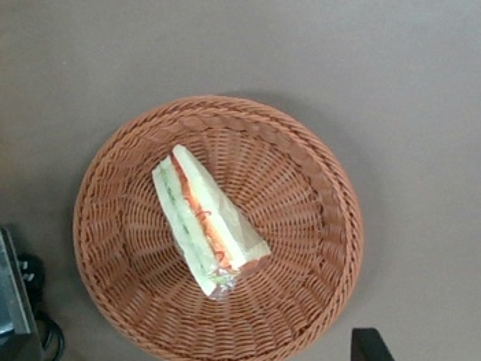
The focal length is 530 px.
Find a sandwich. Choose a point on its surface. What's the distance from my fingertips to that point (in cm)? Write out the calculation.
Where the fingertips would meet: pixel (226, 332), depth ≈ 16.3 cm
Sandwich: pixel (217, 240), depth ≈ 47.5 cm
Ahead = object depth − fingertip depth = 47.5 − 16.3 = 31.2 cm
Right of the fingertips ≈ -3.1 cm
Down from the fingertips ≈ 1.8 cm
Straight-line distance = √(ahead² + right² + down²) = √(31.2² + (-3.1)² + 1.8²) = 31.4 cm
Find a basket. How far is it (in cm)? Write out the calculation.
Position in the image: (266, 161)
Opposite edges: (74, 234), (362, 234)
Span in the image = 362 − 74 = 288 px
Physical span ≈ 29.0 cm
Depth = focal length × physical span ÷ span in the image = 530 × 29.0 ÷ 288 = 53.4 cm
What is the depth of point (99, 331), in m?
0.623
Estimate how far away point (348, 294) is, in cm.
54.5
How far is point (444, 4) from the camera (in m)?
0.533
